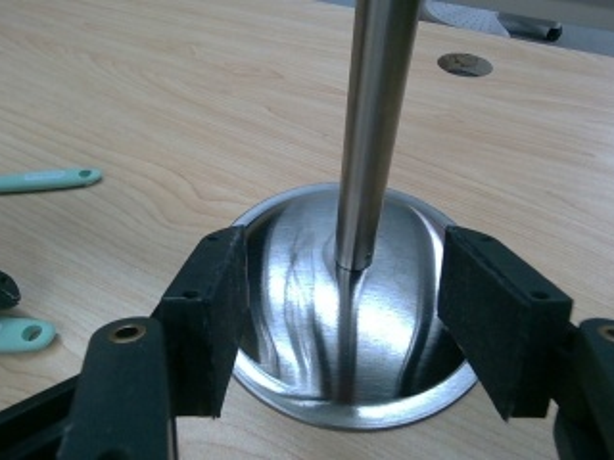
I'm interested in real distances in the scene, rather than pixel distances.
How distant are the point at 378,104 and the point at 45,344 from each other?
17.3 centimetres

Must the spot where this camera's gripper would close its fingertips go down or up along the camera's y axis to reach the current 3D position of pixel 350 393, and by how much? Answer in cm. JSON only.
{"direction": "down", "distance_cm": 5.8}

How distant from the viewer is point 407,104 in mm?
331

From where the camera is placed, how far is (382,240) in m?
0.219

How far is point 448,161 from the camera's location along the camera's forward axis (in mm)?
280

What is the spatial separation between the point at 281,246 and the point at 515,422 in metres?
0.130

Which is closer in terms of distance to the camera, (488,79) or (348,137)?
(348,137)

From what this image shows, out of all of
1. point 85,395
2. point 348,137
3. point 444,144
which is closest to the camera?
point 85,395

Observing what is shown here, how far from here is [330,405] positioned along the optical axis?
166 millimetres

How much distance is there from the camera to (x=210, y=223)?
0.240 m

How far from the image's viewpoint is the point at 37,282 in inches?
8.30

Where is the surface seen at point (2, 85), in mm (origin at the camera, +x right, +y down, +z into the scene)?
(-260, -124, 353)

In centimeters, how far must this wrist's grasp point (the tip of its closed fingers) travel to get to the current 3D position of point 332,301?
8.5

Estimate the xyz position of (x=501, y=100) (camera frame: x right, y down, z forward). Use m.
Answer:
(0.157, -0.105, 0.335)

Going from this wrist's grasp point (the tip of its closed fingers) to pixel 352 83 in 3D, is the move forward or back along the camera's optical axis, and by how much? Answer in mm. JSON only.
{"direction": "forward", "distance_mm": 21}

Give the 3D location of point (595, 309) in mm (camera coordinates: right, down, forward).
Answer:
(140, 39, 200)

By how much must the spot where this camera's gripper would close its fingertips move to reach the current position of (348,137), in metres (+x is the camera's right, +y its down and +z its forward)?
(0.006, -0.041, 0.035)

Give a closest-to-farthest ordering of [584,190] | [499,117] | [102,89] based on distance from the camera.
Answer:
[584,190], [499,117], [102,89]

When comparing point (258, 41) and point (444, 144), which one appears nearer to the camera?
point (444, 144)

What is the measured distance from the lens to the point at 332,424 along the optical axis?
16.1cm

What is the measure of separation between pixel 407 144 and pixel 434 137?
0.075 ft

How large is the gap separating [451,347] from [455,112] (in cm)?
20.8

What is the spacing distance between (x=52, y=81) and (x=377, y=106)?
0.343m

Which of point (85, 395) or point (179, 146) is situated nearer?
point (85, 395)

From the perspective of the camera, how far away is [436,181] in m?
0.266

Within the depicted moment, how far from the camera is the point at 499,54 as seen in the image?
39.4 centimetres

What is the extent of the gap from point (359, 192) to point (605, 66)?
0.360 metres
